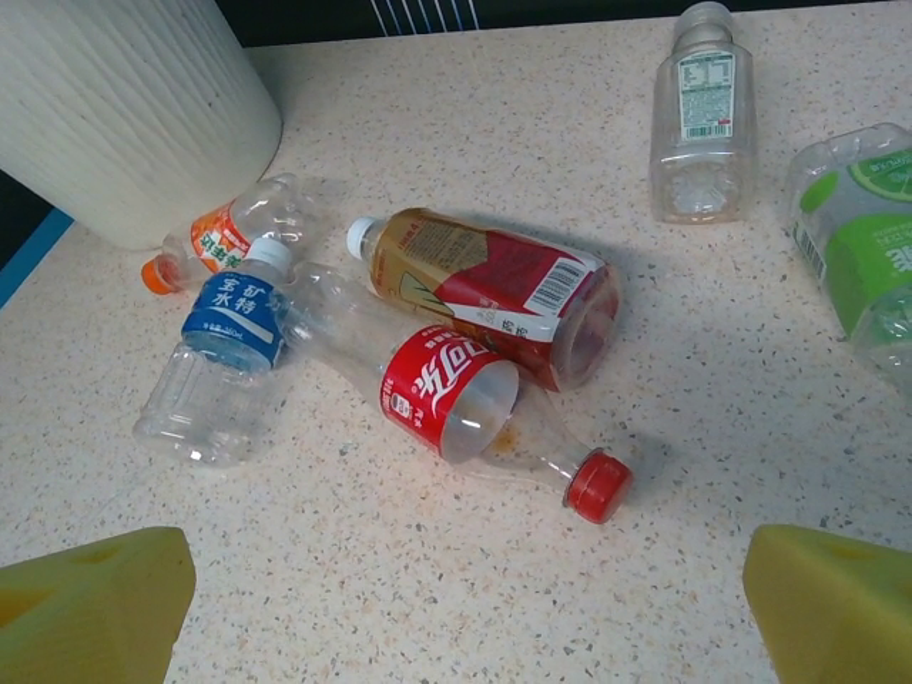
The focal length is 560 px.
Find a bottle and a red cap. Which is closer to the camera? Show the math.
Bottle: at (704, 114), depth ~ 31.2 cm
Red cap: at (600, 485), depth ~ 24.2 cm
Depths: 24.2 < 31.2
Closer: red cap
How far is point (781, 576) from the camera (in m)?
0.084
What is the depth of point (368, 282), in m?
0.409
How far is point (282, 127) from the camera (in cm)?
55.7
